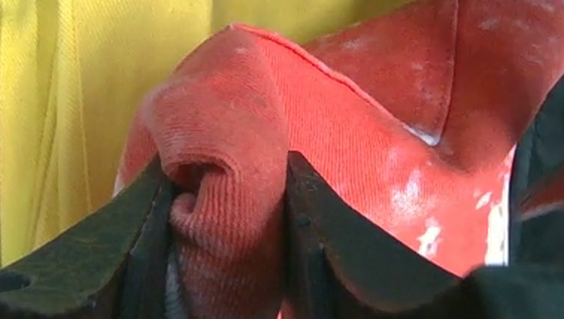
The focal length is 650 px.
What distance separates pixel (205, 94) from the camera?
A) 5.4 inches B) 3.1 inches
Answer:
A
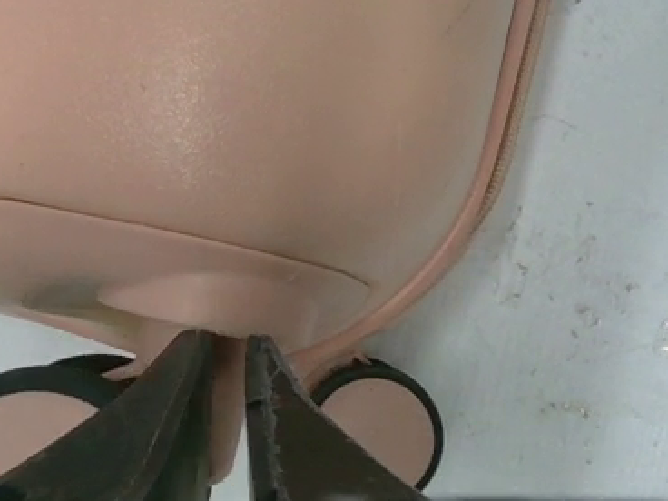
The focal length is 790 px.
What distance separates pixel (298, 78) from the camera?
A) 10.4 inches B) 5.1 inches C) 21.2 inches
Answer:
B
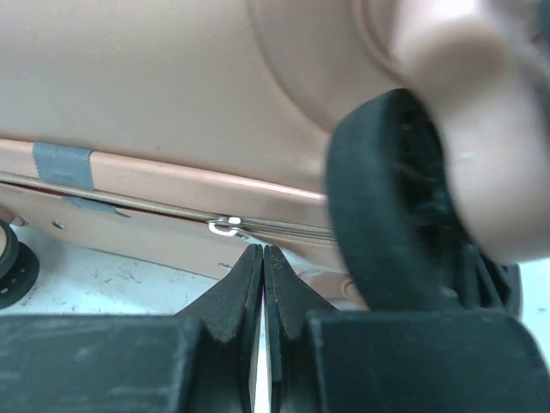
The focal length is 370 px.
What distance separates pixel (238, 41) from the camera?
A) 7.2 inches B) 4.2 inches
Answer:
B
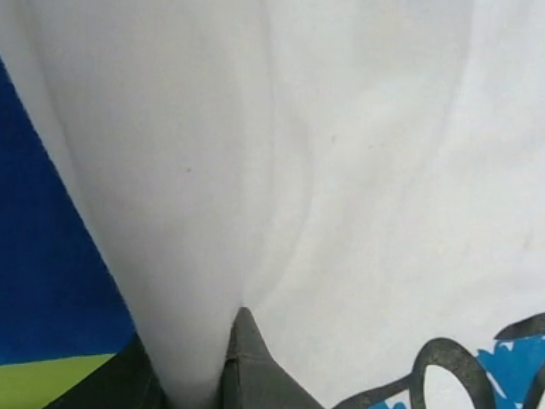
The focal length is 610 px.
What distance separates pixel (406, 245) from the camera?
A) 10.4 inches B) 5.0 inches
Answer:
A
